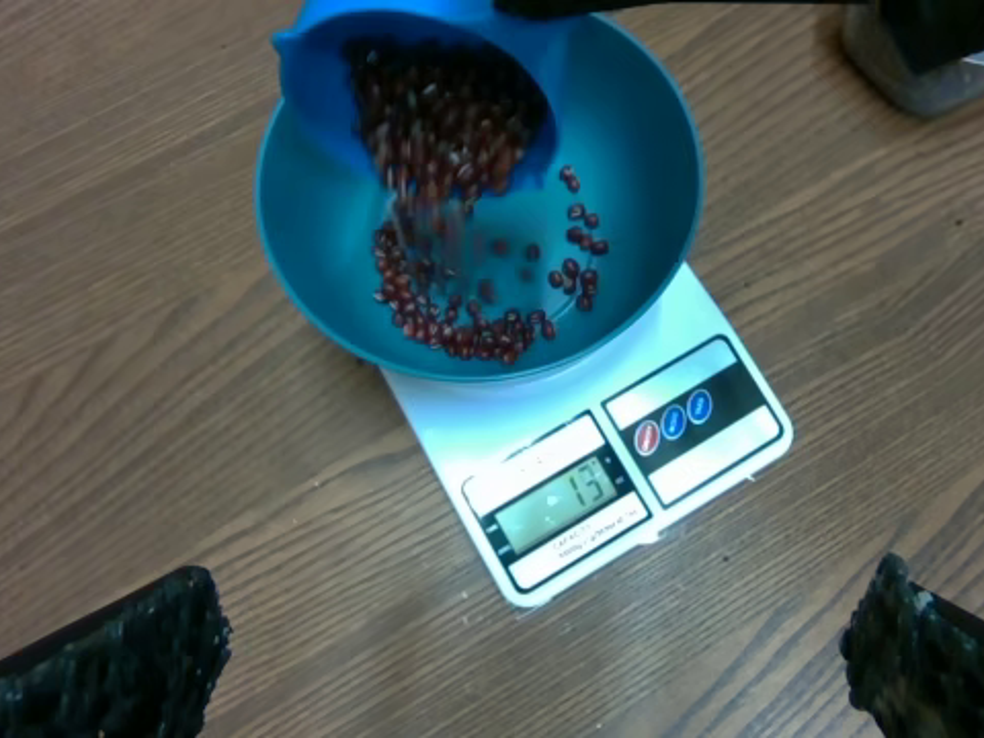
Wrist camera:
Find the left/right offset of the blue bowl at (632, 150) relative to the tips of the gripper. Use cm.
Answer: To line the gripper up with the blue bowl at (632, 150), it needs to move 3.6cm to the right.
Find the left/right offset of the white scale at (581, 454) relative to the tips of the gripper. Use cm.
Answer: To line the gripper up with the white scale at (581, 454), it needs to move 1.5cm to the right.
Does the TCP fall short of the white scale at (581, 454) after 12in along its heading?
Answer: No
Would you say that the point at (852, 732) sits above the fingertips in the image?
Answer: No.
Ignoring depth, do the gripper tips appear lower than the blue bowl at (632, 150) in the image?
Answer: Yes.
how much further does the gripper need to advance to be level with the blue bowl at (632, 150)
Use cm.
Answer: The along-axis distance from the fingertips to the blue bowl at (632, 150) works out to 23.2cm.
